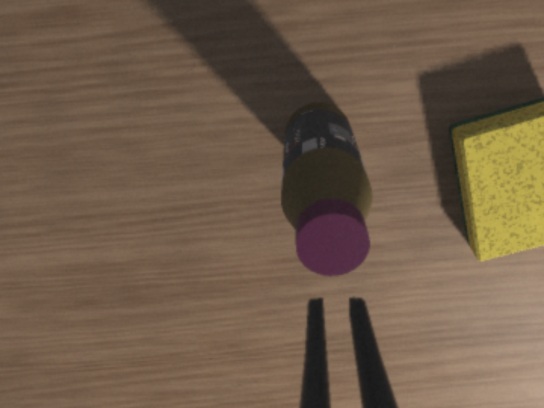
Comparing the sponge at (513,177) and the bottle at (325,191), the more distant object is the sponge.
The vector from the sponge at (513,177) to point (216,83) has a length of 19.5 centimetres.
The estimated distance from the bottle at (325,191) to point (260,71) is 11.9 centimetres.
